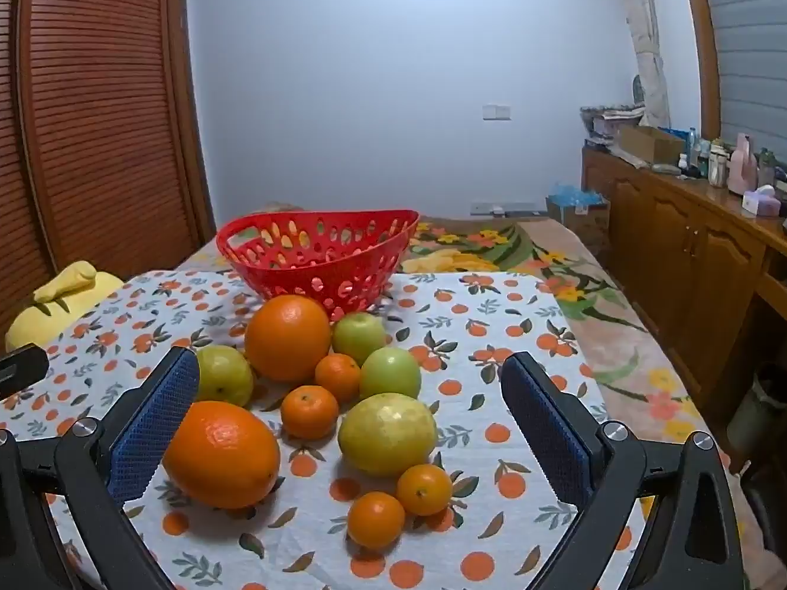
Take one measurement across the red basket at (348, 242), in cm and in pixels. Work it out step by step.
Real size ≈ 17.3 cm
Opposite edges: (233, 267), (395, 264)
Apparent size = sqrt((395 - 233)^2 + (267 - 264)^2) = 162 px
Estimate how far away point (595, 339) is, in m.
0.67
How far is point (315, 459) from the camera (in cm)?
23.9
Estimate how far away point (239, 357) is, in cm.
29.5
